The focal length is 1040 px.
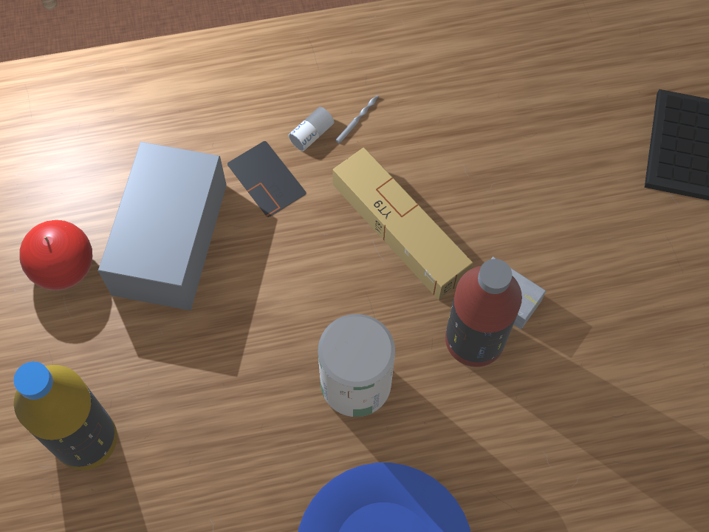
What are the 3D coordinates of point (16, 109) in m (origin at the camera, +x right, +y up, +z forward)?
(-0.399, 0.184, 1.232)

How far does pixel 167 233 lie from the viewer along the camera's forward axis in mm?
1091

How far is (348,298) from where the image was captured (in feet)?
3.73

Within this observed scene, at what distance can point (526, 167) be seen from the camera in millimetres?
1204

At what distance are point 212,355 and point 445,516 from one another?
0.30 metres

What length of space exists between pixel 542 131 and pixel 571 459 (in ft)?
1.28

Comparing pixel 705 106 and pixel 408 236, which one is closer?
pixel 408 236

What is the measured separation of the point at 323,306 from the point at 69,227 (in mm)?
282

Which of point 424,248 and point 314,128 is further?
point 314,128

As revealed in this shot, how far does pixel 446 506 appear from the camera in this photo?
1.03 m

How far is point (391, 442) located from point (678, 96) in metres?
0.54

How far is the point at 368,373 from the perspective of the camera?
3.233 feet

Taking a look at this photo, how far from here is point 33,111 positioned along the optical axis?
48.46 inches

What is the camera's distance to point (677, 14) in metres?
1.29

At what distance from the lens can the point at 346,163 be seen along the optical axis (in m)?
1.16

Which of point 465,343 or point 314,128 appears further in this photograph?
point 314,128

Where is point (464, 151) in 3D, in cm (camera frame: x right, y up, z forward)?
(12.8, 13.3, 121.2)
